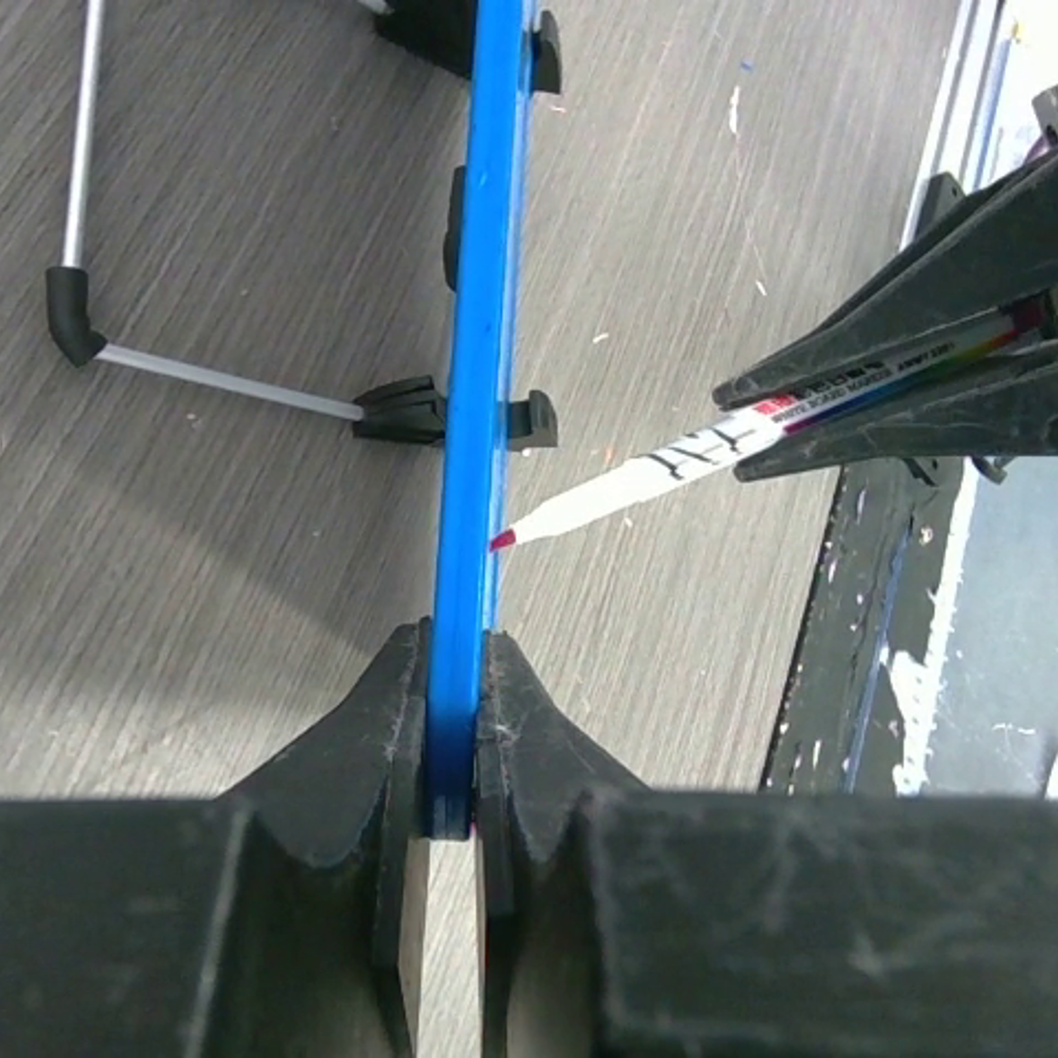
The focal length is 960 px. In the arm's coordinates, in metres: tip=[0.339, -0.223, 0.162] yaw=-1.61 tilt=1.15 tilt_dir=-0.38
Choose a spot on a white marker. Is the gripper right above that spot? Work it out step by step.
White marker: pixel (752, 430)
Where the gripper would land: (141, 666)
Offset right in the picture ~ 0.089 m
Offset up in the picture ~ 0.052 m
Picture right, in the arm's axes = (cos(yaw), sin(yaw)) = (cos(-1.61), sin(-1.61)) = (-0.039, -0.999)
Picture up, in the arm's axes = (-sin(yaw), cos(yaw)) = (0.999, -0.039)
Move = offset right * picture right + offset up * picture up = 0.089 * (-0.039, -0.999) + 0.052 * (0.999, -0.039) = (0.048, -0.091) m
Goal = tip + move = (0.339, -0.223) + (0.048, -0.091) = (0.387, -0.314) m
Distance to move = sqrt(0.048**2 + (-0.091)**2) = 0.103 m
Lined up (within 0.02 m)? 0.103 >= 0.02, so no
